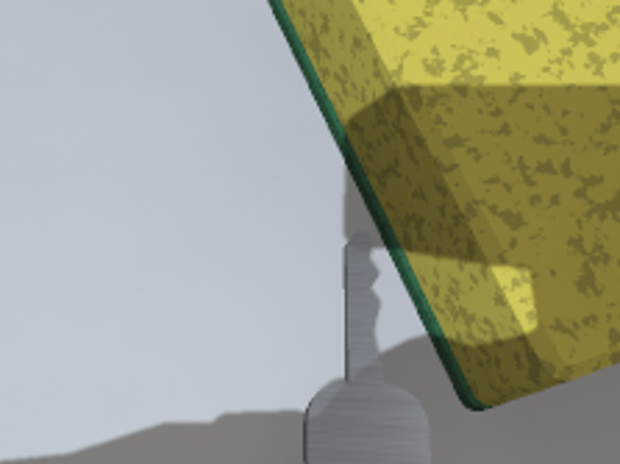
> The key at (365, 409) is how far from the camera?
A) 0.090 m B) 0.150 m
B
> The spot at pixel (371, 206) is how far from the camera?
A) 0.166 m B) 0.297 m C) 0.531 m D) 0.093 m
A
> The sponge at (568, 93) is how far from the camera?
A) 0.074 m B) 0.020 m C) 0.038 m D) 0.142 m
D
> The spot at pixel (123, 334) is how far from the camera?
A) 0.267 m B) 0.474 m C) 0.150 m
C
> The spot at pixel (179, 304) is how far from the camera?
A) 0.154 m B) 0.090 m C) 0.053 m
A
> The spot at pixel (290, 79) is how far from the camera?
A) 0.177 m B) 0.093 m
A
